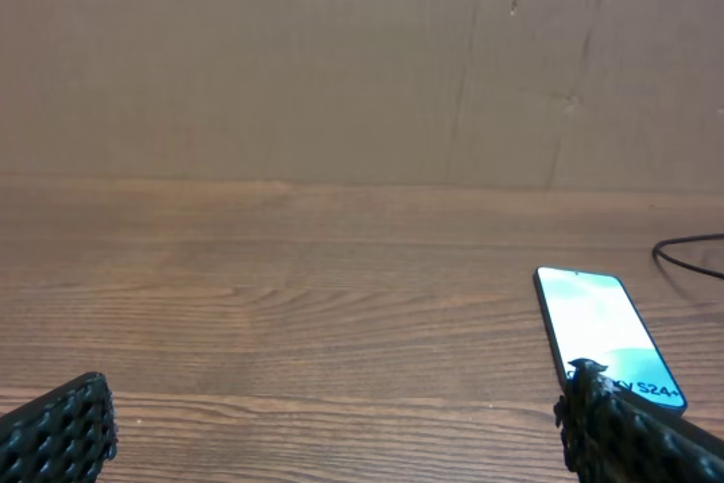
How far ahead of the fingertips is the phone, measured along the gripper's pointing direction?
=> The phone is 214 millimeters ahead.
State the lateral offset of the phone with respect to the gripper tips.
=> Maybe 218 millimeters right.
